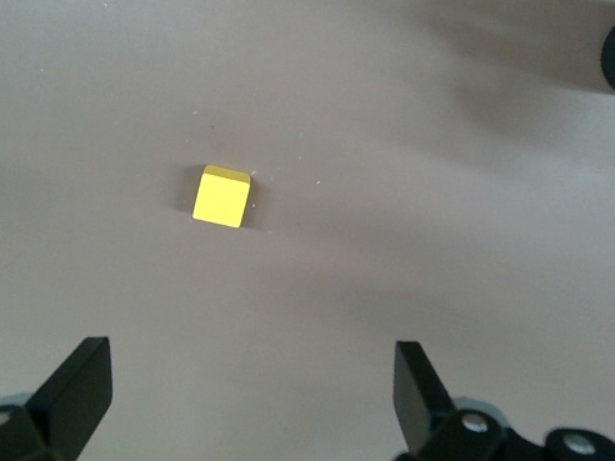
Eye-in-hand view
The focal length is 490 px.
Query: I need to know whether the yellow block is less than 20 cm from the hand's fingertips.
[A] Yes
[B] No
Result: [B] No
